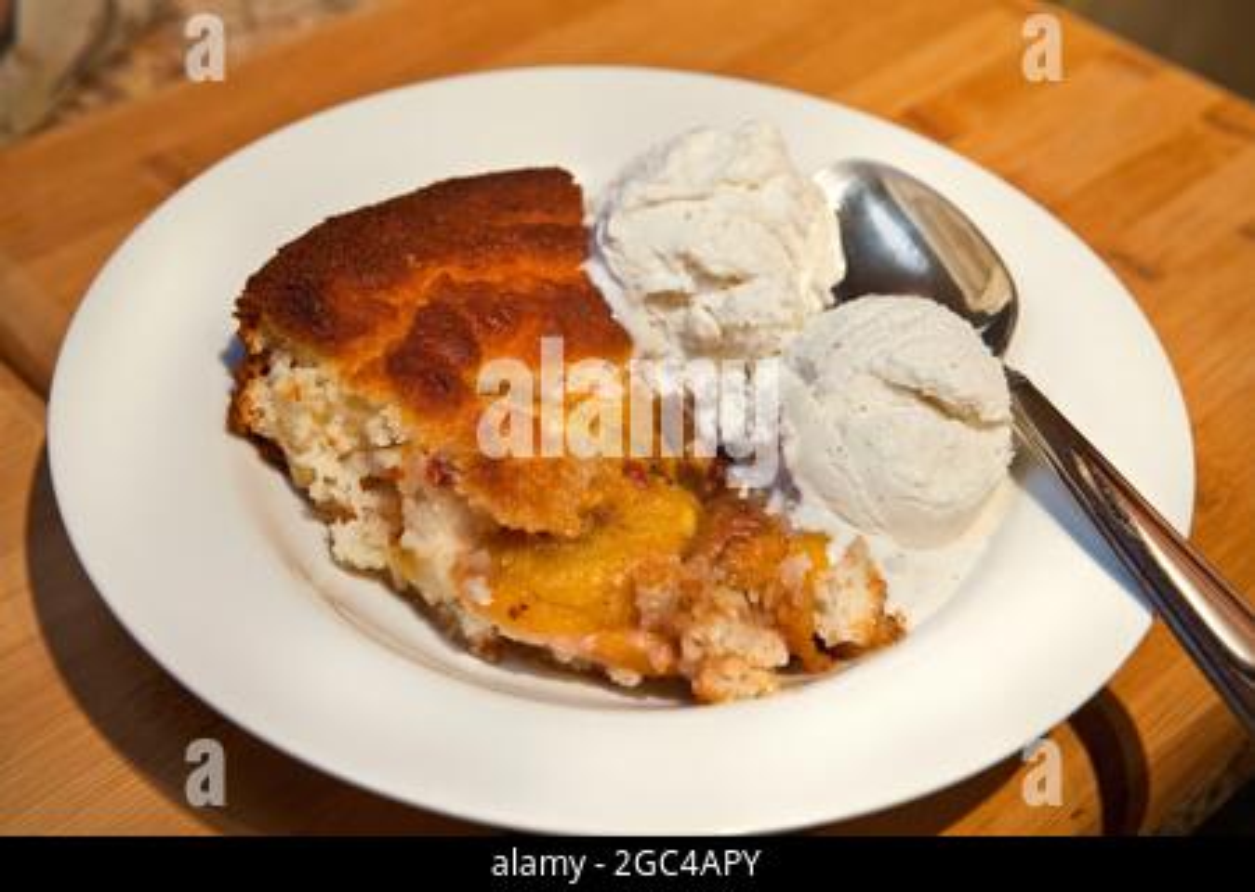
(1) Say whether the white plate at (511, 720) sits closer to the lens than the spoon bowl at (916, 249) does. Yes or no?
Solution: Yes
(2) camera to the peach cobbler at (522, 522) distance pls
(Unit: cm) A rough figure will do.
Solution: About 37 centimeters
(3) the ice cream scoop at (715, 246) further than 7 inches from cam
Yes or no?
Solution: Yes
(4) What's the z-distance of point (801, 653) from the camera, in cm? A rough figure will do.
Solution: About 37 centimeters
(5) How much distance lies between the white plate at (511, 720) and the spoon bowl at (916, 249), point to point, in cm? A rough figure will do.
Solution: About 16 centimeters
